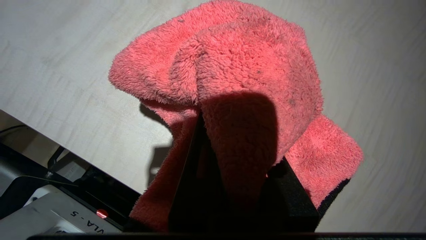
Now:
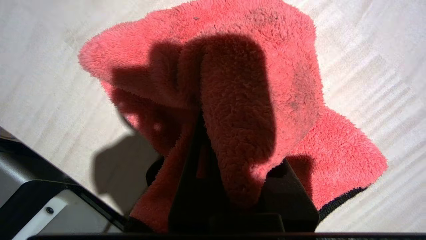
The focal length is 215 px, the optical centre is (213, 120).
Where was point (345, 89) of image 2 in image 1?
hidden
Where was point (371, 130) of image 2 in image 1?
hidden
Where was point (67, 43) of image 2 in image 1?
[43, 63]
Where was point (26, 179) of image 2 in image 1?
[15, 175]
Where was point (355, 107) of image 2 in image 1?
hidden
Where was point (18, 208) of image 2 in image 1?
[10, 199]
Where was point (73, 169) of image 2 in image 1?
[49, 132]
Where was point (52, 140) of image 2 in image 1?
[36, 117]
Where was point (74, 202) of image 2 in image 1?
[54, 191]
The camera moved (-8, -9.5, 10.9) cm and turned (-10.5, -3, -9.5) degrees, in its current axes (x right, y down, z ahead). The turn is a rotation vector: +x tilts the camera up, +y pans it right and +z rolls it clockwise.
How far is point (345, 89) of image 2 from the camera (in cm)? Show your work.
Match in image 1: hidden, so can't triangulate
Depth ≈ 14.3 cm
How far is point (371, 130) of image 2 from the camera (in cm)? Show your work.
Match in image 1: hidden, so can't triangulate
Depth ≈ 14.9 cm
